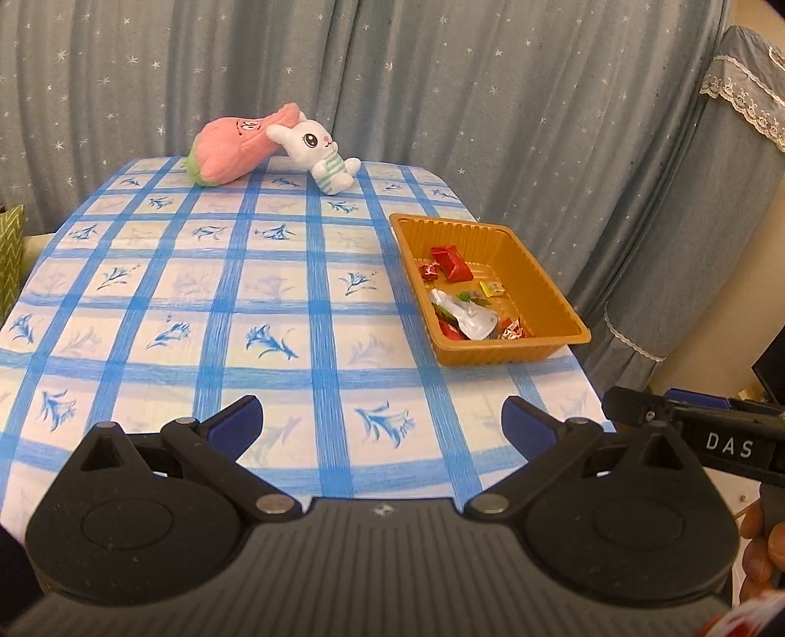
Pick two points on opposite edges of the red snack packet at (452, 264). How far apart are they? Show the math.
Actual size ≈ 6.3 cm
Edges: (441, 246), (463, 281)
Size in the image = √((463 − 441)² + (281 − 246)²) = 41 px
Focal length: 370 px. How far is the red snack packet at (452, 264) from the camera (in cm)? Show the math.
Distance from the camera = focal length × actual size / size in the image = 370 × 6.3 / 41 = 56.9 cm
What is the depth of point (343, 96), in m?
0.797
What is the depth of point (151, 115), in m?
0.689
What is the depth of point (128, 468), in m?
0.061
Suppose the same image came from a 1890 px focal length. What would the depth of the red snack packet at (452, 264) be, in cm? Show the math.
Distance from the camera = focal length × actual size / size in the image = 1890 × 6.3 / 41 = 290.4 cm
